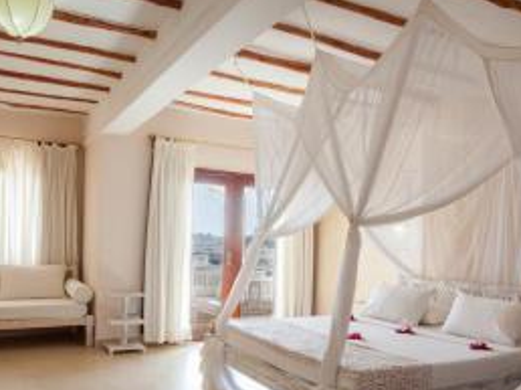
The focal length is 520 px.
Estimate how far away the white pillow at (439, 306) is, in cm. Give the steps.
Edge pixels: (443, 283), (432, 326)
Physical size ≈ 37.3 cm
Apparent size = sqrt((443 - 432)^2 + (326 - 283)^2) = 44 px
Distance from the camera = focal length * physical size / apparent size = 520 * 37.3 / 44 = 440.8 cm
